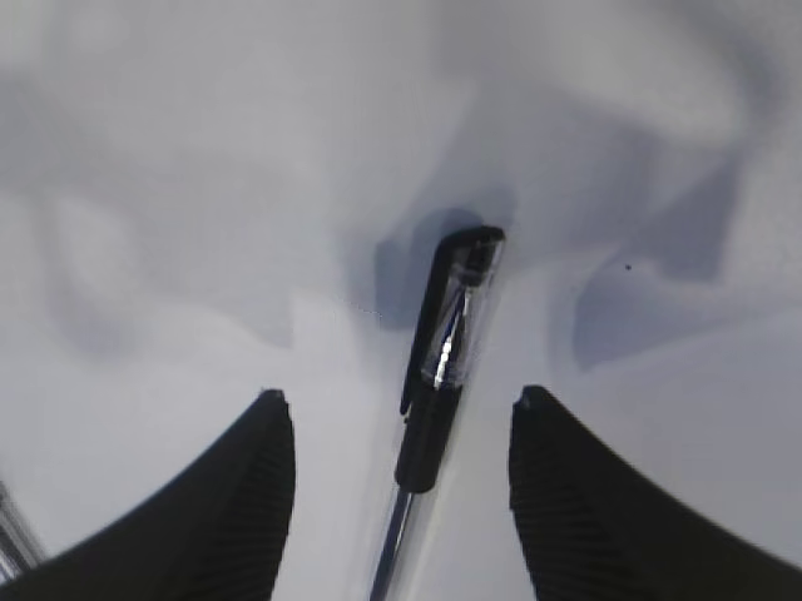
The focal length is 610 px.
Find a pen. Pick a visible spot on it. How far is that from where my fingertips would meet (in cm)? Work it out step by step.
Where the fingertips would meet: pixel (397, 406), depth ~ 12.1 cm
Pen: pixel (469, 253), depth ~ 12.4 cm
Forward = object depth - fingertip depth = 12.4 - 12.1 = 0.3 cm
Right of the fingertips ~ 1.4 cm
Down from the fingertips ~ -3.0 cm
Distance = sqrt(forward**2 + right**2 + down**2) = sqrt(0.3**2 + 1.4**2 + (-3.0)**2) = 3.3 cm
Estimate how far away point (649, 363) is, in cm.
13.3
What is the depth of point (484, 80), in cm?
11.5
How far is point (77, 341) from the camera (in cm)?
16.1
